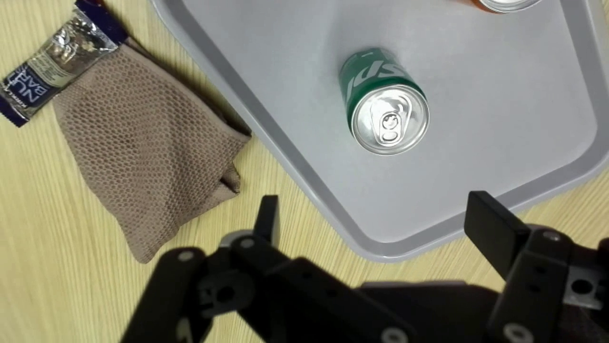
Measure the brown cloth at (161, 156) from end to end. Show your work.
True size: about 18.1 cm
Edges: (93, 66), (203, 212)
Size in pixels = sqrt((203 - 93)^2 + (212 - 66)^2) = 183 px
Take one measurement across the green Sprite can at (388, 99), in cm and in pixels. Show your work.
True size: about 5.1 cm
Edges: (347, 112), (421, 89)
Size in pixels = sqrt((421 - 347)^2 + (112 - 89)^2) = 77 px
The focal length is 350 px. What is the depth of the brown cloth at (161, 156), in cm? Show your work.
Depth = focal length * true size / size in pixels = 350 * 18.1 / 183 = 34.6 cm
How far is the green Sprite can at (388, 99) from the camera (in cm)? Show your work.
Depth = focal length * true size / size in pixels = 350 * 5.1 / 77 = 23.2 cm
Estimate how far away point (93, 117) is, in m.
0.34
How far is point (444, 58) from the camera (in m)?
0.32
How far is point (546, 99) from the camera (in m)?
0.34
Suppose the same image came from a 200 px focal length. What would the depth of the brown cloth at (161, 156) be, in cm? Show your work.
Depth = focal length * true size / size in pixels = 200 * 18.1 / 183 = 19.8 cm
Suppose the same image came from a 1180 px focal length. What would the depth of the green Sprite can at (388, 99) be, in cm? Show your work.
Depth = focal length * true size / size in pixels = 1180 * 5.1 / 77 = 78.2 cm
